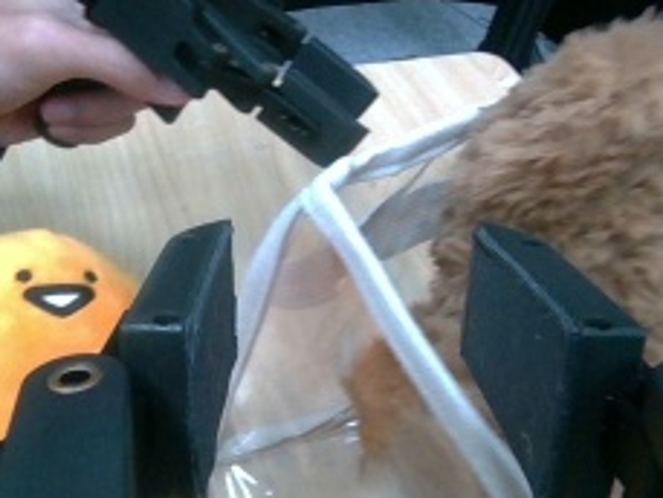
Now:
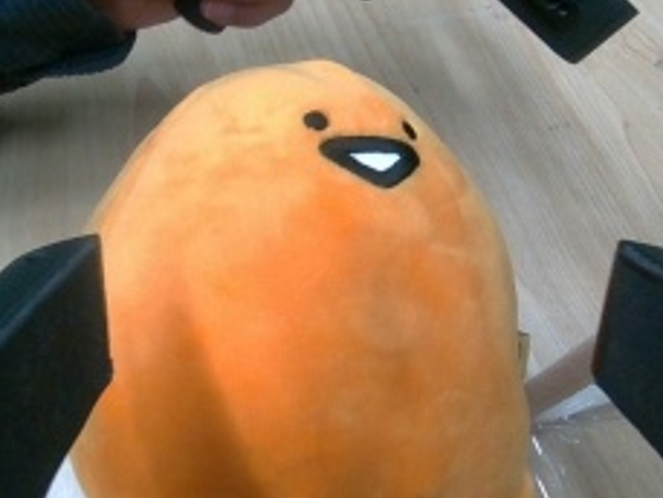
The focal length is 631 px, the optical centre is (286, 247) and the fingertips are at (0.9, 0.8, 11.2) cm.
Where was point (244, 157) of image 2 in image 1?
out of view
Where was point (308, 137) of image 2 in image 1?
[16, 287]
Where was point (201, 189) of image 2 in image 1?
out of view
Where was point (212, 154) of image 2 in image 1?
out of view
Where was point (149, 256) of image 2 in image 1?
out of view
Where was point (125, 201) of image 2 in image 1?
out of view
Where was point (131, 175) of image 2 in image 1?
out of view
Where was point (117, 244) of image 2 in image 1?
out of view
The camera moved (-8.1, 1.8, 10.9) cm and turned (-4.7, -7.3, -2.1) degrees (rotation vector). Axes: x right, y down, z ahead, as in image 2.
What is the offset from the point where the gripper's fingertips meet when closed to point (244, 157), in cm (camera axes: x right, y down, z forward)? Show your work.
In image 1: out of view, so can't triangulate
Depth by eye ≈ 15.0 cm
Right of the camera = (x - centre x) · depth / focal length = (244 - 286) · 15.0 / 631 = -1.0 cm
Down from the camera = (y - centre y) · depth / focal length = (157 - 247) · 15.0 / 631 = -2.1 cm
From the fingertips = (right, down, depth) - fingertips = (-1.0, -2.1, 15.0) - (0.9, 0.8, 11.2) = (-1.9, -2.9, 3.8) cm
Between the fingers? no
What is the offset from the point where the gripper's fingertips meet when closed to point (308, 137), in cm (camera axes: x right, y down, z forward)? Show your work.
In image 1: (16, 287)
Lens distortion: small
With the camera's turn undone = (16, 287) rotated by (4.7, 7.3, 2.1) degrees = (107, 226)
Disparity in x = 107 - 308 = -201 px
Pixels from centre = 107 - 286 = -179 px
Depth = (focal length · move right - pixels from centre · move ahead) / disparity = (631 · (-8.1) - (-179) · 10.9) / (-201) = (-5111.1 - (-1951.1)) / (-201) = -3160 / (-201) = 15.7 cm
Right of the camera = (x - centre x) · depth / focal length = (308 - 286) · 15.7 / 631 = 0.5 cm
Down from the camera = (y - centre y) · depth / focal length = (137 - 247) · 15.7 / 631 = -2.7 cm
From the fingertips = (right, down, depth) - fingertips = (0.5, -2.7, 15.7) - (0.9, 0.8, 11.2) = (-0.4, -3.5, 4.5) cm
Between the fingers? no
